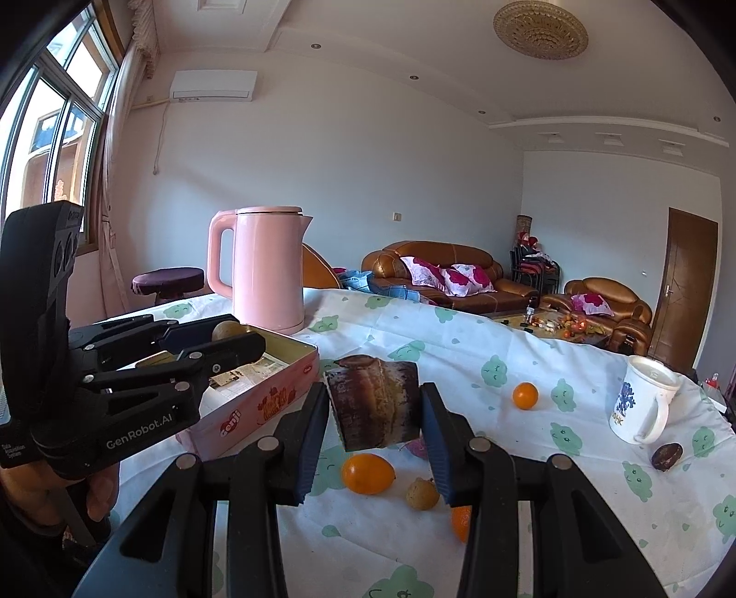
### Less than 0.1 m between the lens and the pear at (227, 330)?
no

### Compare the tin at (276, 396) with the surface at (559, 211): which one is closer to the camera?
the tin at (276, 396)

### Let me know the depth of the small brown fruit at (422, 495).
around 0.18 m

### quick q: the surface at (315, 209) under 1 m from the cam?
no

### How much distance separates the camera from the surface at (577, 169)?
around 3.06 m

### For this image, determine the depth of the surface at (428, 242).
around 3.10 m

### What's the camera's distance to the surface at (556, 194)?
around 3.49 m

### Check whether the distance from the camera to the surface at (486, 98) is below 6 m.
yes

